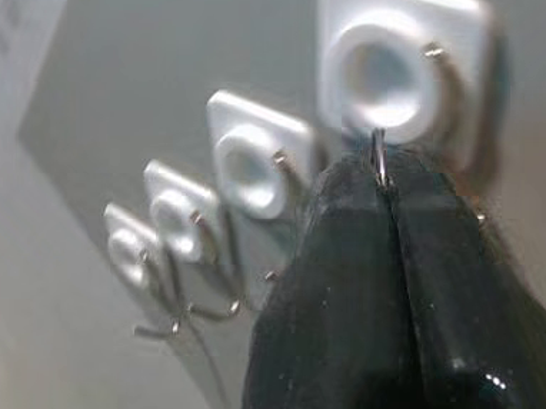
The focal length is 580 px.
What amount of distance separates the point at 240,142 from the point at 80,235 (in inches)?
6.68

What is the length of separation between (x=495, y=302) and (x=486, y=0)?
5.8cm

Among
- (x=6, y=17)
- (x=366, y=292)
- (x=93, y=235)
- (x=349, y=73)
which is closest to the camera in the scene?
(x=366, y=292)

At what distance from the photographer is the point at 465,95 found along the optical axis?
103 mm

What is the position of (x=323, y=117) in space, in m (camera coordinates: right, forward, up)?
(0.012, 0.134, 0.020)

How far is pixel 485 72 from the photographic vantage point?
0.099 metres

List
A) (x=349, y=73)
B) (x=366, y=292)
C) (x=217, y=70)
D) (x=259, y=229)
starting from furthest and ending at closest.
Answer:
(x=259, y=229) → (x=217, y=70) → (x=349, y=73) → (x=366, y=292)

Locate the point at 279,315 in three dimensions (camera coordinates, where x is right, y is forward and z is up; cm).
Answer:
(0.1, 6.7, -1.2)

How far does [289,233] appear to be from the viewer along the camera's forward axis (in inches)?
6.77

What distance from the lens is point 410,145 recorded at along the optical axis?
0.114 m

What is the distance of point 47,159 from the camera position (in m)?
0.279

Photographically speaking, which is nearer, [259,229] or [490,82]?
[490,82]

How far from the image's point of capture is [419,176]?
88mm

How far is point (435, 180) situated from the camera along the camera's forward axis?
8.6cm

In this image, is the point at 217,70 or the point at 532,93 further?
the point at 217,70

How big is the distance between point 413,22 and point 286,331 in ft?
0.216

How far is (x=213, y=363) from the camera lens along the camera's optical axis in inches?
10.36

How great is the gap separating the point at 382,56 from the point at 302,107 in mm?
32

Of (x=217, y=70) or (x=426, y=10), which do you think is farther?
(x=217, y=70)

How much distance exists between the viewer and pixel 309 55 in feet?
0.421

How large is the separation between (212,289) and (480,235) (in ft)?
0.550

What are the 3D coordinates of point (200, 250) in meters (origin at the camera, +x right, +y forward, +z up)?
(-0.024, 0.205, -0.015)
